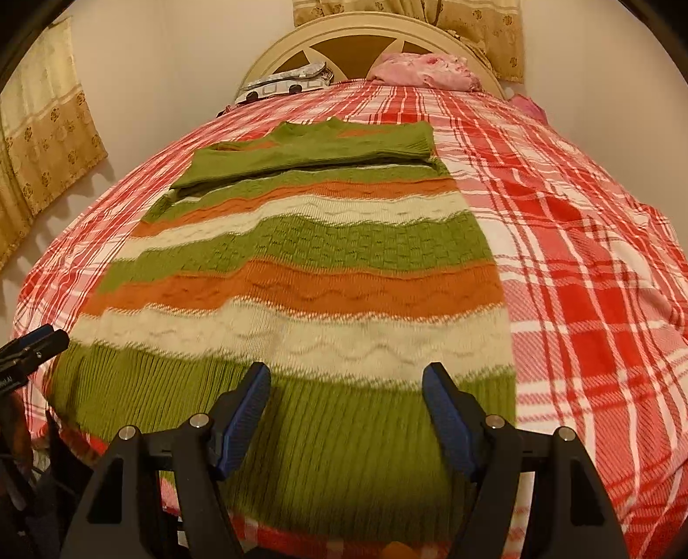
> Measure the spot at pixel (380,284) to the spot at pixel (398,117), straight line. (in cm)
47.9
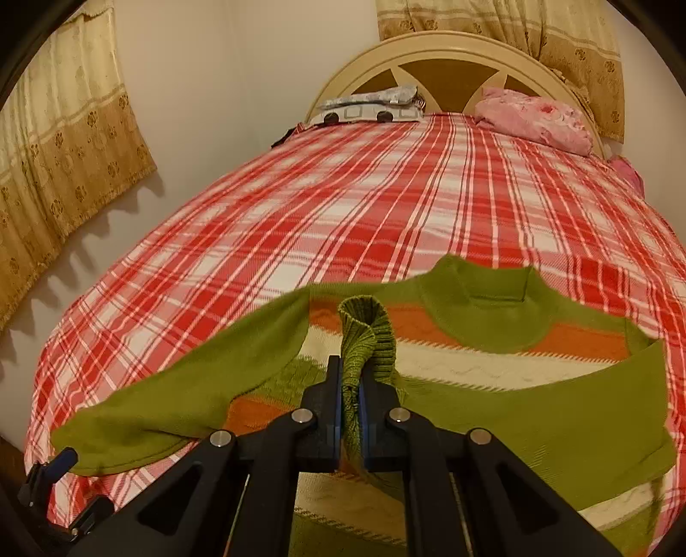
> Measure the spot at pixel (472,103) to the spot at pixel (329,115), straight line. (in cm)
79.0
